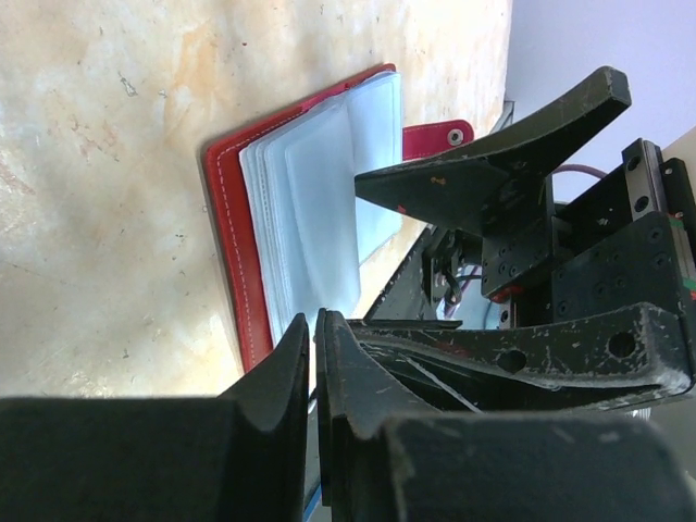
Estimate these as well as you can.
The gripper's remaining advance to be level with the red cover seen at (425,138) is 6.7 in.
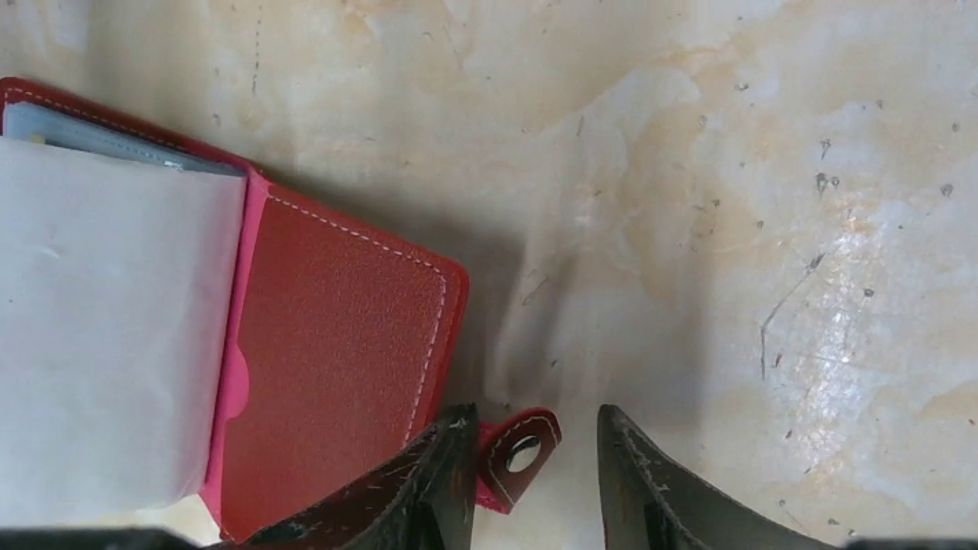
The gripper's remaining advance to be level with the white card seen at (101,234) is 0.8 in.
